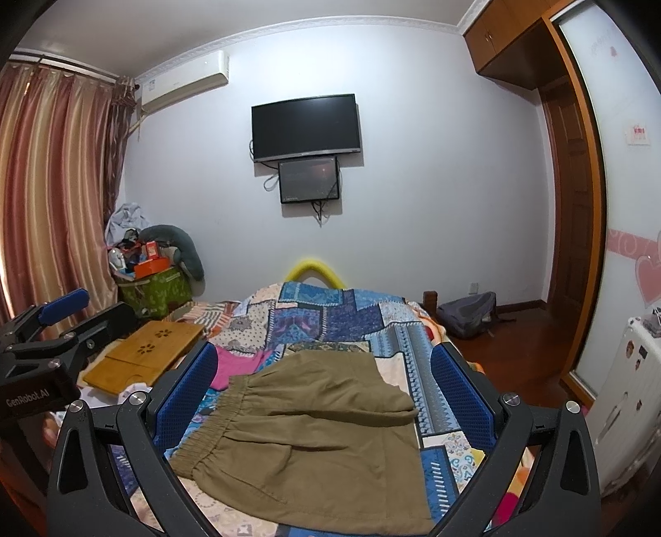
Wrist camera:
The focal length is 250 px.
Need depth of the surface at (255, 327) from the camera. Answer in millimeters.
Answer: Maybe 894 millimeters.
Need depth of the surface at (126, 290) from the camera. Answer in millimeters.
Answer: Maybe 1446 millimeters.
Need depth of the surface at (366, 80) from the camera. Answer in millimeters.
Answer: Maybe 1426 millimeters.
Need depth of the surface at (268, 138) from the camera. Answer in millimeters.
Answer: Maybe 1519 millimeters.
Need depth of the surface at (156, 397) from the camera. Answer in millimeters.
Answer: Maybe 70 millimeters.
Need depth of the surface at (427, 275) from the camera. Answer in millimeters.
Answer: Maybe 1766 millimeters.
